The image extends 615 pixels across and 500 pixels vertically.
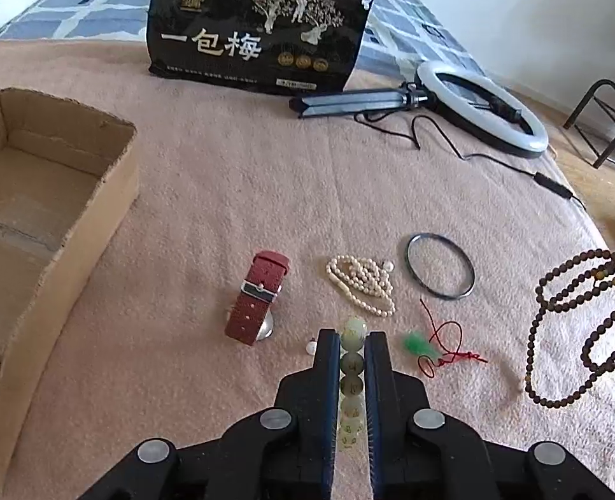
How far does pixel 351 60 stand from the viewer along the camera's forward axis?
0.40 meters

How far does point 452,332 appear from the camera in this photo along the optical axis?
0.29 meters

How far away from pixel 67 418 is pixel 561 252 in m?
0.50

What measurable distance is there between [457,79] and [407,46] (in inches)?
5.69

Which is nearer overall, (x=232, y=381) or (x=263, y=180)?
(x=232, y=381)

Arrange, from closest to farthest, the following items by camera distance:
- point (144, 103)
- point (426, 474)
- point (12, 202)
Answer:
point (426, 474) < point (12, 202) < point (144, 103)

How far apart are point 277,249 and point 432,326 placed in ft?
0.43

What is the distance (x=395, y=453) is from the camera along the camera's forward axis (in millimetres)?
71

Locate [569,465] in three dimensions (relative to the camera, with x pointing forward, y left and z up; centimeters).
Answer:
(5.5, -4.9, -4.3)

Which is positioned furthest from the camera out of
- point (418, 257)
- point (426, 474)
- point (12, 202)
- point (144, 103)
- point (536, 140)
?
point (536, 140)

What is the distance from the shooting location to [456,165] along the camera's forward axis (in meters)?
0.44

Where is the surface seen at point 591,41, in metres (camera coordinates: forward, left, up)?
(1.443, -1.463, 1.106)

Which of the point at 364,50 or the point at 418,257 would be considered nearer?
the point at 418,257

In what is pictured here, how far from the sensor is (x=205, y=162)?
335mm

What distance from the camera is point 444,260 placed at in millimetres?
336

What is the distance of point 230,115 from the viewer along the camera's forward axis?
389 mm

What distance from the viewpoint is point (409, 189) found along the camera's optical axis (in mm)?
389

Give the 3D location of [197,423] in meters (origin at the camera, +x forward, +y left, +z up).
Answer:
(0.204, 0.065, -0.099)

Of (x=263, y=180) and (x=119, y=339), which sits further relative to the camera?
(x=263, y=180)

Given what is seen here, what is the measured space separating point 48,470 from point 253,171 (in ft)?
0.94

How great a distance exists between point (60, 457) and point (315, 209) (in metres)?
0.27

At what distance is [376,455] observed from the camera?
72 mm
